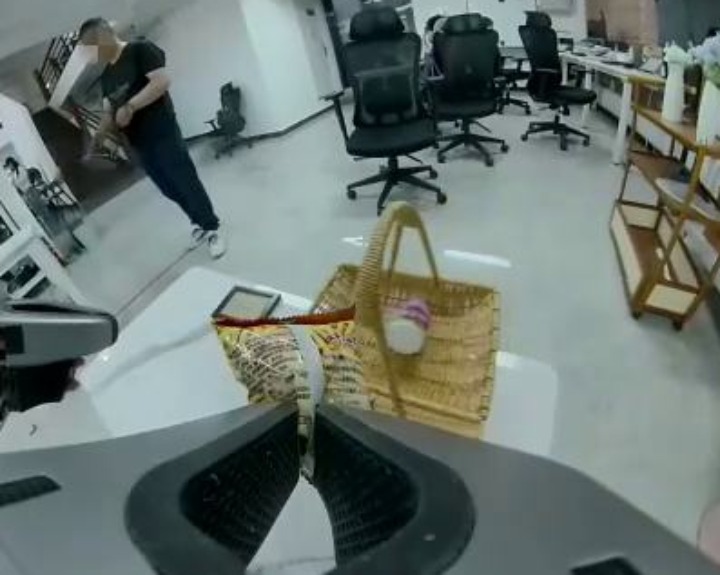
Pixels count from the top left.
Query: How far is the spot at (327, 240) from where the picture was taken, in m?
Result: It's roughly 1.578 meters from the lens.
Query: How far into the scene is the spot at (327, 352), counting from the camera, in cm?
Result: The camera is 12.6 centimeters from the spot at (327, 352).
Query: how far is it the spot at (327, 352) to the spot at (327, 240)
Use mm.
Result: About 1494 millimeters, straight-line.
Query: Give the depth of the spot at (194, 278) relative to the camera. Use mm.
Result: 748 millimeters from the camera.
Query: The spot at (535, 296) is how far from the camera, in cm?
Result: It's 109.3 centimeters away.
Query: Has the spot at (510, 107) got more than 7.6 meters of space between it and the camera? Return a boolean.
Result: false
